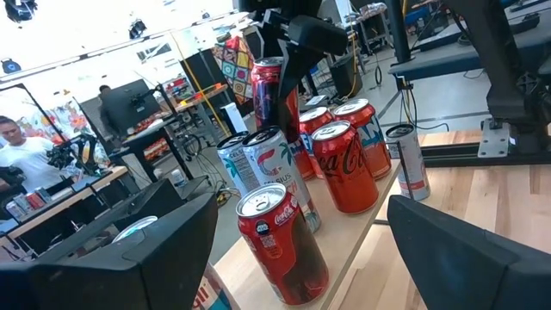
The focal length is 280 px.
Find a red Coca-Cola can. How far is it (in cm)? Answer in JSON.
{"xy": [278, 236], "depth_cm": 25.8}
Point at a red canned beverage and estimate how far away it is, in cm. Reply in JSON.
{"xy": [356, 112], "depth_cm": 41.2}
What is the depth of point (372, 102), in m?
3.755
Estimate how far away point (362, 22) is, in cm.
531.7
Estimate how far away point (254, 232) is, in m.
0.258
